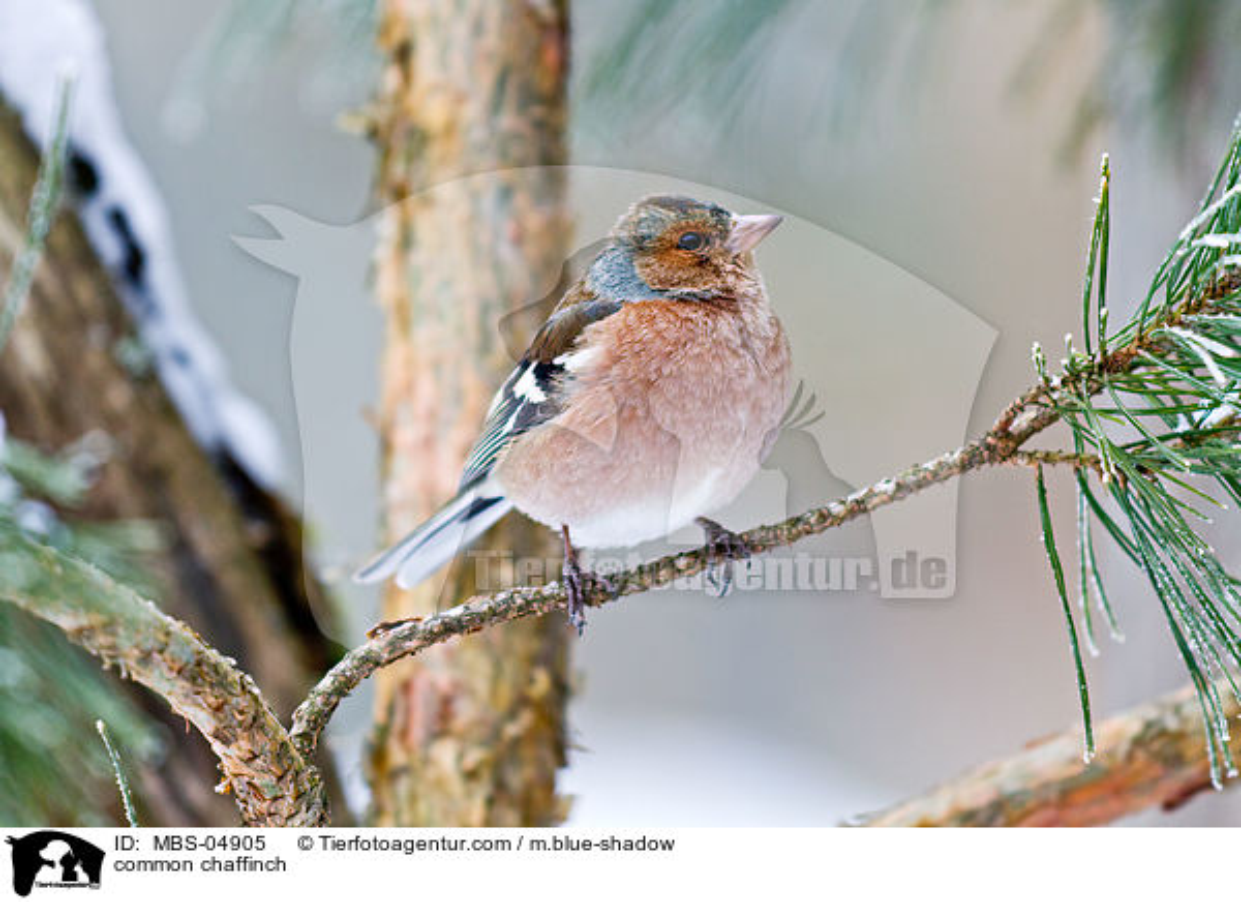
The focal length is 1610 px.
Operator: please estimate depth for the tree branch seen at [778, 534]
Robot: I'd say 34.7 centimeters.
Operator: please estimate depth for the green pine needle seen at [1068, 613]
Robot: I'd say 30.0 centimeters.
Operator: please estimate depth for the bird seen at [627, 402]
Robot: I'd say 36.5 centimeters.
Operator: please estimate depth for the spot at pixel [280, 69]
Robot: I'd say 43.9 centimeters.
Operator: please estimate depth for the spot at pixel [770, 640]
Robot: I'd say 42.1 centimeters.
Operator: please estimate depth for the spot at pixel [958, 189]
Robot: I'd say 43.0 centimeters.
